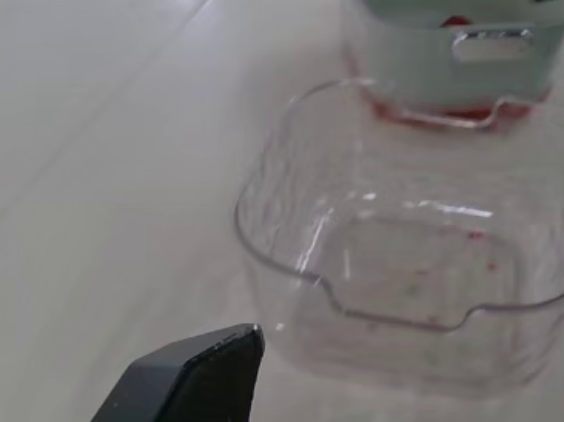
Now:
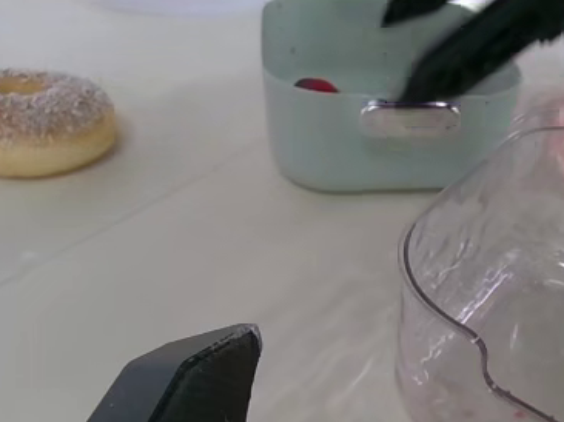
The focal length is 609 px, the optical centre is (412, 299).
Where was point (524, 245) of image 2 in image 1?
[331, 190]
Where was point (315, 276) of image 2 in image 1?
[159, 272]
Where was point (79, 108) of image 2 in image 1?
out of view
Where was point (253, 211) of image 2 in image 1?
[73, 232]
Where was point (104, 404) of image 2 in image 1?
on the gripper
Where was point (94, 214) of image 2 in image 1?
out of view
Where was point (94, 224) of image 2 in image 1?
out of view
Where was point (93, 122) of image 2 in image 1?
out of view
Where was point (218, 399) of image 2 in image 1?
on the gripper
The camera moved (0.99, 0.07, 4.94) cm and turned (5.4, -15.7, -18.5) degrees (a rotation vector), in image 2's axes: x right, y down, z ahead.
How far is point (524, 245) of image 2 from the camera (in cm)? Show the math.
Same point in image 1: (331, 190)
Lens distortion: small
Corrected for the turn = (331, 190) rotated by (-5.4, 15.7, 18.5) degrees = (526, 254)
Disparity in y = 254 - 245 = 9 px, too small to triangulate
Estimated depth: about 31.5 cm
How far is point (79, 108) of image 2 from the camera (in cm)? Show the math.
Same point in image 1: out of view, so can't triangulate
Estimated depth: about 33.7 cm
